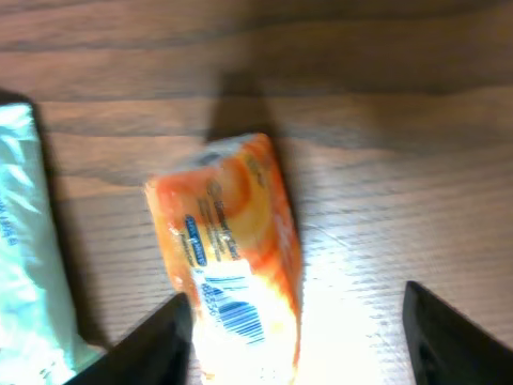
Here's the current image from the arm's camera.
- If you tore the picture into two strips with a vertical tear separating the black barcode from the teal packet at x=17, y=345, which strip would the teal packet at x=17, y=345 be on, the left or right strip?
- left
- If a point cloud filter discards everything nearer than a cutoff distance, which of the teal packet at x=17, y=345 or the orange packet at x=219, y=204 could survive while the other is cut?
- the teal packet
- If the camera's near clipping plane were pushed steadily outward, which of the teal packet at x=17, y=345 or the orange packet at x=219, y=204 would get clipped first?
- the orange packet
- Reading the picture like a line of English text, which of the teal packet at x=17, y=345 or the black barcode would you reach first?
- the teal packet
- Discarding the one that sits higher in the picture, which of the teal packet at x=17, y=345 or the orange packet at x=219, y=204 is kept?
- the teal packet
